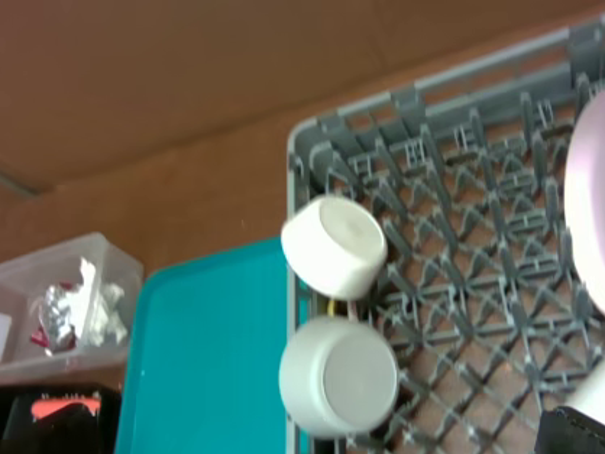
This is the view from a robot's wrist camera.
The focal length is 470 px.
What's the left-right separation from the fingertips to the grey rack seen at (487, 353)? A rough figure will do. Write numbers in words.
Right: one hundred sixty-seven millimetres.
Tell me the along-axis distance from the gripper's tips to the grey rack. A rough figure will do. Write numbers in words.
Three hundred fifteen millimetres.
